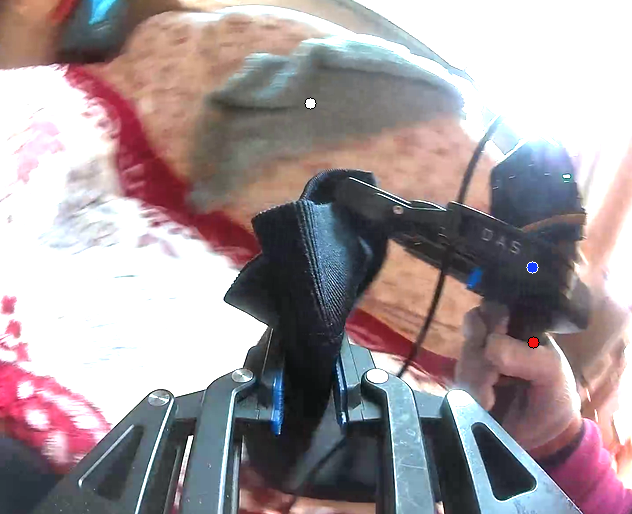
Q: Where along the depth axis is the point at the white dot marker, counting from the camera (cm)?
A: around 50.5cm
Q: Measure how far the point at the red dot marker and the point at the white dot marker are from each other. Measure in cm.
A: around 55.1cm
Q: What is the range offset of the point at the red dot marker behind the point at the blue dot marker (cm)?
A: around 2.6cm
